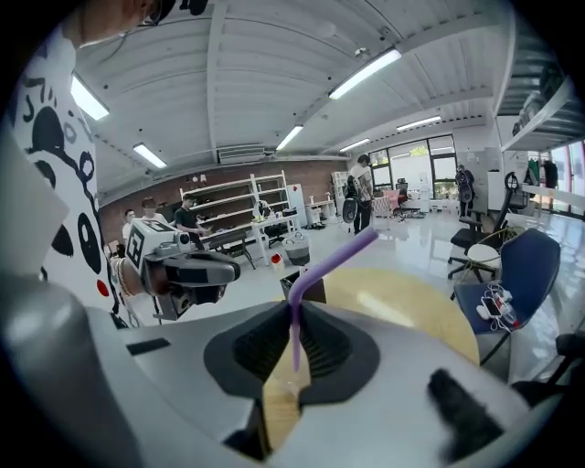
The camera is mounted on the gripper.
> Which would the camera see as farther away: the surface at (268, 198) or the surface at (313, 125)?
the surface at (268, 198)
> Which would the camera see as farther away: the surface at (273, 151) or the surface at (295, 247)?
the surface at (273, 151)
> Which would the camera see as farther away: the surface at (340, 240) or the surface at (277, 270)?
the surface at (340, 240)
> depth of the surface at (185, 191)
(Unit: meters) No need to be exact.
3.6 m
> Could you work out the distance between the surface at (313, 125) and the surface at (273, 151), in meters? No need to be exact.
1.5 m
